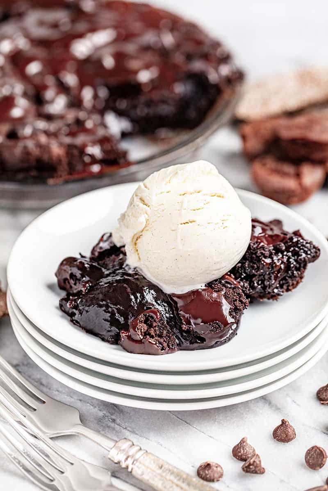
the vanilla ice cream scoop at [184, 227] range from camera: 441 mm
the vanilla ice cream scoop at [184, 227] - width: 62 mm
object length the baked chocolate dessert at [185, 313]: 122 mm
range the baked chocolate dessert at [185, 313] to the vanilla ice cream scoop at [184, 227]: 43 mm
